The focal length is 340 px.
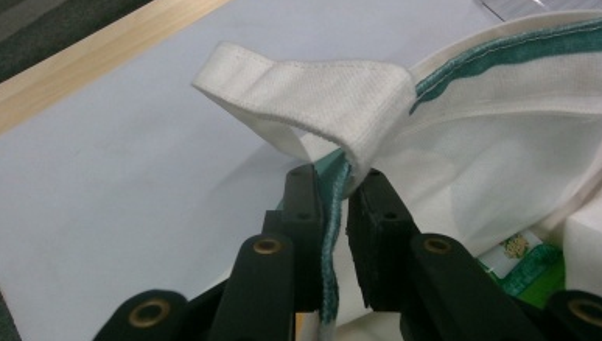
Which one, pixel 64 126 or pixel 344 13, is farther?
pixel 344 13

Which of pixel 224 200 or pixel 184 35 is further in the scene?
pixel 184 35

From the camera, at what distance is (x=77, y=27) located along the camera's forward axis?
3.748ft

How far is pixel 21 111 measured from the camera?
0.990ft

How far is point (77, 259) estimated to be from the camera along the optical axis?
24.9 cm

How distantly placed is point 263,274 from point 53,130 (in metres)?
0.305

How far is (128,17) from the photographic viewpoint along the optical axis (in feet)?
1.138

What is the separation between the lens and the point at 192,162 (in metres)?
0.276

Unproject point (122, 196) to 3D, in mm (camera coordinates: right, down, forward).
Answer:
(-142, 21, 265)

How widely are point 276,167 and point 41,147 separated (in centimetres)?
19.8

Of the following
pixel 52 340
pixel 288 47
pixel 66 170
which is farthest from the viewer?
pixel 288 47

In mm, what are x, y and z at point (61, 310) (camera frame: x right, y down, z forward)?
(-172, 100, 237)

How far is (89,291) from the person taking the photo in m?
0.241

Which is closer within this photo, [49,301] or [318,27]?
[49,301]

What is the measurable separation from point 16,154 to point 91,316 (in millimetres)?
151

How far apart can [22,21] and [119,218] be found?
1316mm

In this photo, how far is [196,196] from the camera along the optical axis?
0.875ft

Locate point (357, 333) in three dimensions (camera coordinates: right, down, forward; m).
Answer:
(0.035, 0.102, 0.210)

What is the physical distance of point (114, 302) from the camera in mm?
239

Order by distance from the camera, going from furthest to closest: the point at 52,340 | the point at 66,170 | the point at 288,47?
1. the point at 288,47
2. the point at 66,170
3. the point at 52,340

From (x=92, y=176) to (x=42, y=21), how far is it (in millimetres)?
1248

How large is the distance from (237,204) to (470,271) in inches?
8.57

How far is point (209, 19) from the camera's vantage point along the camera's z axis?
0.326 metres
